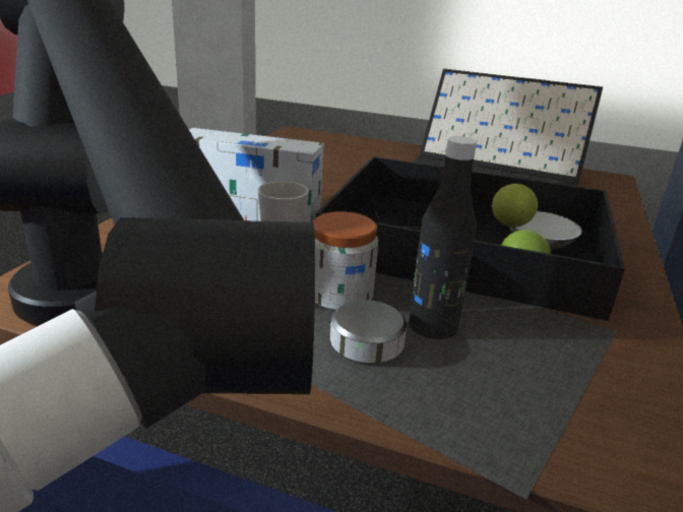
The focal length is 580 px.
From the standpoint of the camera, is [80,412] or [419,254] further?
[419,254]

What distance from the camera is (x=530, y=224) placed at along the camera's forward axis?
0.972m

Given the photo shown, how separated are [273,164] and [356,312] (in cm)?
26.7

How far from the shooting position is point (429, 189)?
1056 millimetres

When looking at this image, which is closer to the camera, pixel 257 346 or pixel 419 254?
pixel 257 346

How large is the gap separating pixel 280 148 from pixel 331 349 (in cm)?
30.4

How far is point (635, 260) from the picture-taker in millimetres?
910

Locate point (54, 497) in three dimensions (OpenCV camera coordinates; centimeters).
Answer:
(-18.6, 15.6, 36.7)

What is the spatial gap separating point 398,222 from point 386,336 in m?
0.369

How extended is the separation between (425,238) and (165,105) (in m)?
0.319

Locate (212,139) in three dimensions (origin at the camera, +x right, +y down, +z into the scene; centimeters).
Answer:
(-18.4, -16.7, 82.2)

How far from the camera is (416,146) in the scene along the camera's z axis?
141.6cm

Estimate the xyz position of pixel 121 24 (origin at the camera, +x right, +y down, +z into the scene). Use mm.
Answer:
(-209, -219, 541)

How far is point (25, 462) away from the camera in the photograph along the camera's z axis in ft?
0.862

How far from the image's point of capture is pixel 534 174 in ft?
4.041

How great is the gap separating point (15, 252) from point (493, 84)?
7.283 ft

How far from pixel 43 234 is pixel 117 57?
256 millimetres

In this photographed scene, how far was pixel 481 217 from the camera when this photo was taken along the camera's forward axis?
1021 mm

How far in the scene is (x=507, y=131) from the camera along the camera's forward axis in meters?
1.262

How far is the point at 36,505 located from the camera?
1.247ft
